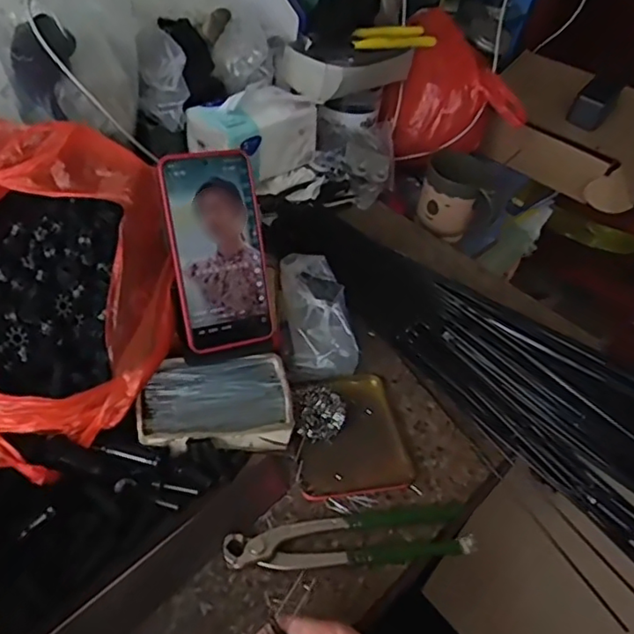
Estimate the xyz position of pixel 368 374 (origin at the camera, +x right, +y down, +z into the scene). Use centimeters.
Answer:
(5.2, 5.8, 59.9)

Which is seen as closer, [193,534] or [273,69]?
[193,534]

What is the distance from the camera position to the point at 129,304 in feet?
1.578

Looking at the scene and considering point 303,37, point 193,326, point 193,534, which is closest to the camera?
point 193,534

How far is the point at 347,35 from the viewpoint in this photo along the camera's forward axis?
2.711 feet

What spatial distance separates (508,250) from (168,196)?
814 millimetres

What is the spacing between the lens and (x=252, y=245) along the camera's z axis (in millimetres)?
516

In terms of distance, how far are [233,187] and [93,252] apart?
0.448 ft

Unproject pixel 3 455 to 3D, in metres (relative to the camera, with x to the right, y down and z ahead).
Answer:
(-0.226, 0.100, 0.428)

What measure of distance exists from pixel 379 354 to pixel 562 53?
129.2 cm

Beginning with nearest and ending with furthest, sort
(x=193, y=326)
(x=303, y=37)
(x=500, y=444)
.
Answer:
(x=193, y=326) → (x=500, y=444) → (x=303, y=37)

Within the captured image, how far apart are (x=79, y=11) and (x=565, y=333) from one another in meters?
0.643

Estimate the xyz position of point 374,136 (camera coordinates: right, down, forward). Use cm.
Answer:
(8.2, -25.6, 84.3)

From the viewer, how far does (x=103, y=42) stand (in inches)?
24.92

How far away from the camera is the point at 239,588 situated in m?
0.440

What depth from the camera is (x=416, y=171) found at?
937mm

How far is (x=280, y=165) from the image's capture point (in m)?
0.775

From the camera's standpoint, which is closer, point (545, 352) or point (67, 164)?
point (67, 164)

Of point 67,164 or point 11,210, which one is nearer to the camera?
point 67,164

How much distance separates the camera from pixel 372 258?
66.2 centimetres

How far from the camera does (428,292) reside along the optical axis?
64.1 centimetres

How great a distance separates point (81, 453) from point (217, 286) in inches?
6.77

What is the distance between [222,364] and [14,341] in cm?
17.3
